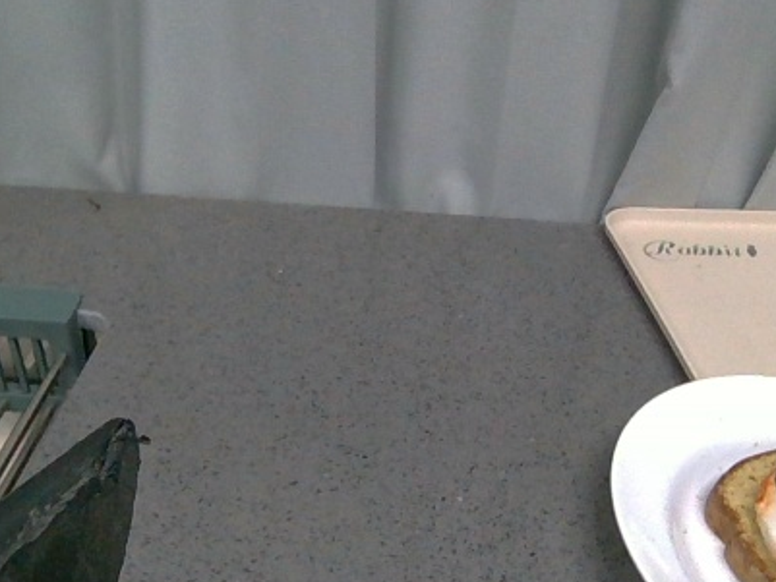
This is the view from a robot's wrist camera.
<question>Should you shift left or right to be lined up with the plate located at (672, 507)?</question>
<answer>right</answer>
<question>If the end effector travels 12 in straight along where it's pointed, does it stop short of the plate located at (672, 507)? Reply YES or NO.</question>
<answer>NO</answer>
